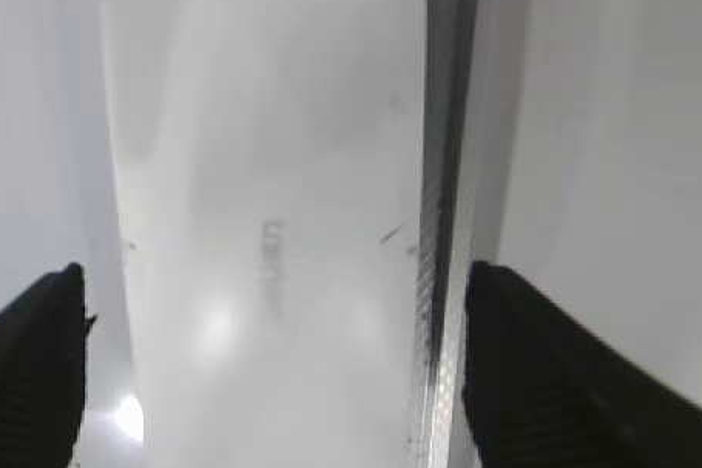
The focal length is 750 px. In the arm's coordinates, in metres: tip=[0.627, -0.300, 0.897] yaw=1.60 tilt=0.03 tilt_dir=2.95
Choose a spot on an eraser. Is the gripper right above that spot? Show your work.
Eraser: pixel (264, 204)
Spot straight below the gripper: (270, 230)
Offset right in the picture ≈ -0.001 m
Offset up in the picture ≈ 0.005 m
Picture right, in the arm's axes = (cos(yaw), sin(yaw)) = (cos(1.60), sin(1.60)) = (-0.029, 1.000)
Picture up, in the arm's axes = (-sin(yaw), cos(yaw)) = (-1.000, -0.029)
Move = offset right × picture right + offset up × picture up = -0.001 × (-0.029, 1.000) + 0.005 × (-1.000, -0.029) = (-0.005, -0.001) m
New position = tip + move = (0.627, -0.300) + (-0.005, -0.001) = (0.622, -0.301) m
Distance to move = √((-0.005)² + (-0.001)²) = 0.005 m
Lined up (within 0.02 m)? 0.005 < 0.02, so yes
